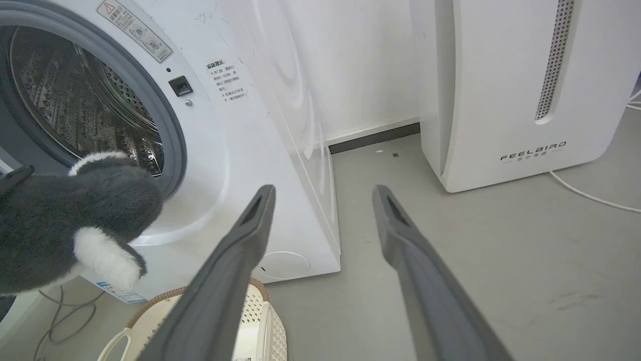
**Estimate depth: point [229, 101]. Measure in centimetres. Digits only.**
30.5

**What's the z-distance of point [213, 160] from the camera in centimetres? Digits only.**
38.4

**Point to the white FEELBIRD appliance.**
[501, 91]

